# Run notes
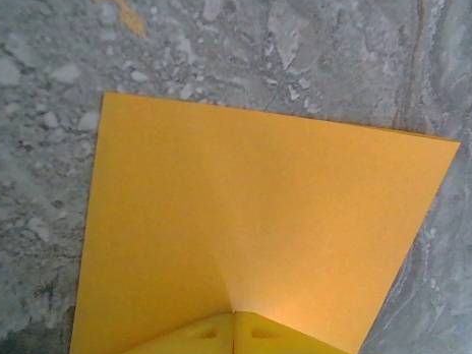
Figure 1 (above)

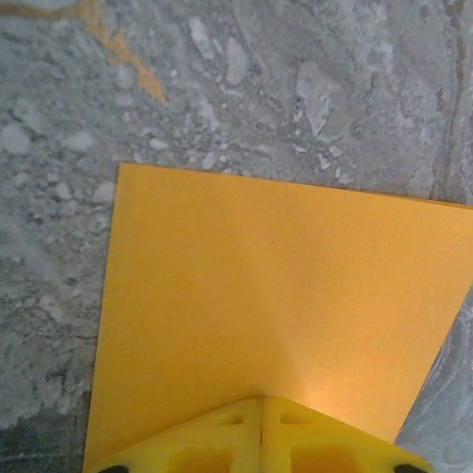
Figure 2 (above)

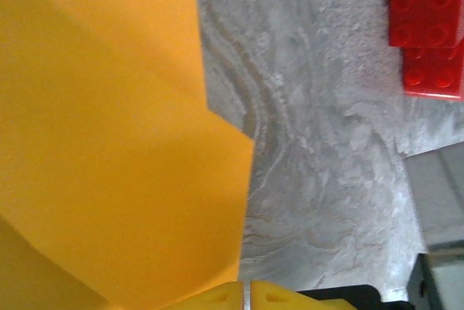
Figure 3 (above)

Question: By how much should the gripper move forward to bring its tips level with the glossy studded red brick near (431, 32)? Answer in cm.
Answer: 9.8

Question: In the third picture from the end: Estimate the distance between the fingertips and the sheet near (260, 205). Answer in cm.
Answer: 3.4

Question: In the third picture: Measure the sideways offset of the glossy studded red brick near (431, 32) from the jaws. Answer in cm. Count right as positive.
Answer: +8.8

